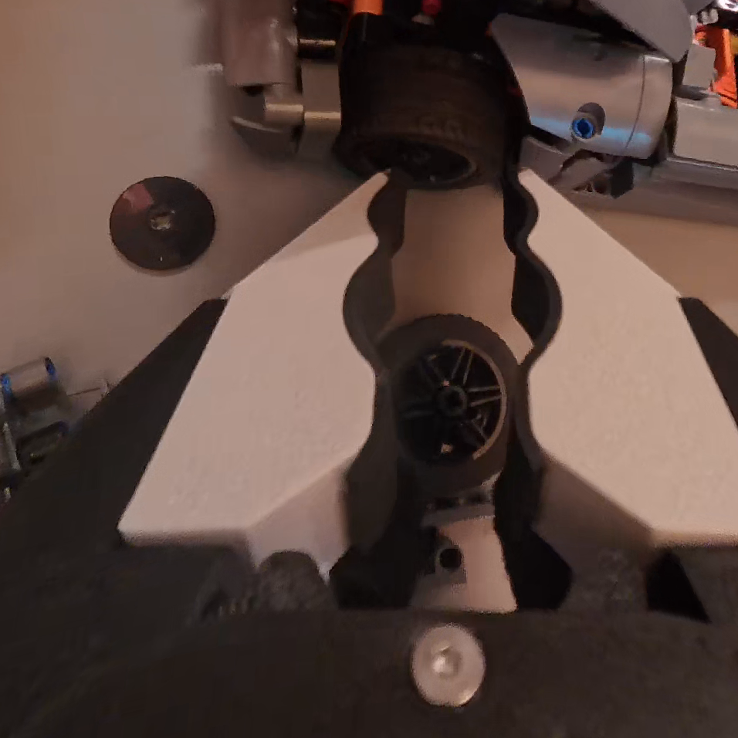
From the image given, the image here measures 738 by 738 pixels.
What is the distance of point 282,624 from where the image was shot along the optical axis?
2.32 inches

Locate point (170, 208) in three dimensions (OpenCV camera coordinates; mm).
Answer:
(-50, -43, 161)

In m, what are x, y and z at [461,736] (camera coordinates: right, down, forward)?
(0.007, 0.026, 0.052)

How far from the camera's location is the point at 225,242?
0.540ft

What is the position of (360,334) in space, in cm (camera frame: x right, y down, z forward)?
(-0.1, -0.6, 9.5)

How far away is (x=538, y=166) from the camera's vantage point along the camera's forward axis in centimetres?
14.6

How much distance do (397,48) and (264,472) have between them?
0.100 meters

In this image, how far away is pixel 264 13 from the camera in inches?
4.97

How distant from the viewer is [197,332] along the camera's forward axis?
0.092 m

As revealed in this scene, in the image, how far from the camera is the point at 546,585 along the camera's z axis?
6.81 inches

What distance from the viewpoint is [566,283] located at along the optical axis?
0.093m

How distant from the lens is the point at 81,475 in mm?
77

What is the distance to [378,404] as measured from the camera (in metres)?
0.080
